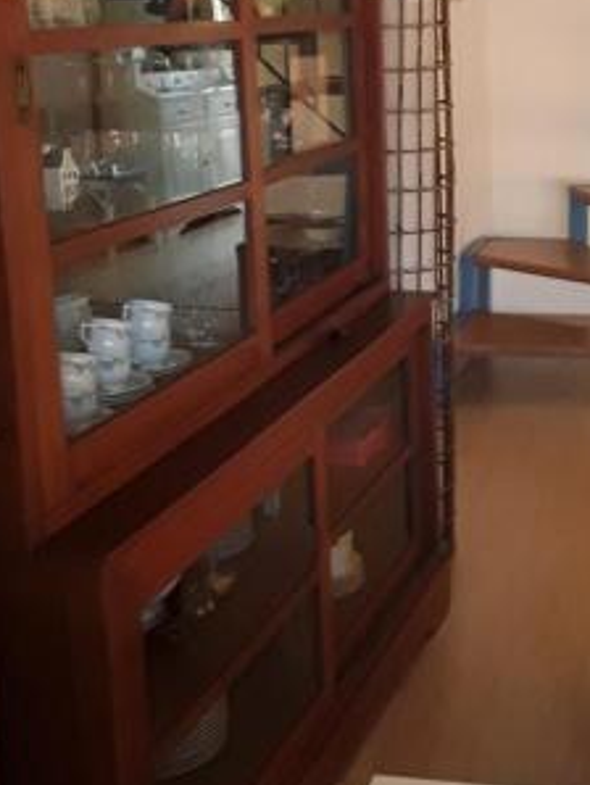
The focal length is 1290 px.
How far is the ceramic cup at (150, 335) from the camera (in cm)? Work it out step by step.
Edge pixels: (148, 298), (148, 372)
Real size ≈ 11.1 cm
Apparent size = 372 − 298 = 74 px
Distance = focal length × real size ÷ apparent size = 1290 × 11.1 ÷ 74 = 193.5 cm
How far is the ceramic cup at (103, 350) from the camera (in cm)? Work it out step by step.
Edge pixels: (100, 317), (115, 392)
Real size ≈ 10.9 cm
Apparent size = √((115 − 100)² + (392 − 317)²) = 76 px
Distance = focal length × real size ÷ apparent size = 1290 × 10.9 ÷ 76 = 185.0 cm
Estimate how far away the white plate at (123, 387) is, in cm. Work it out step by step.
Edge pixels: (99, 395), (155, 381)
Real size ≈ 8.2 cm
Apparent size = √((155 − 99)² + (395 − 381)²) = 58 px
Distance = focal length × real size ÷ apparent size = 1290 × 8.2 ÷ 58 = 182.4 cm
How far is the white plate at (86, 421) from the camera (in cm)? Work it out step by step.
Edge pixels: (66, 428), (112, 412)
Real size ≈ 6.4 cm
Apparent size = √((112 − 66)² + (428 − 412)²) = 49 px
Distance = focal length × real size ÷ apparent size = 1290 × 6.4 ÷ 49 = 168.5 cm
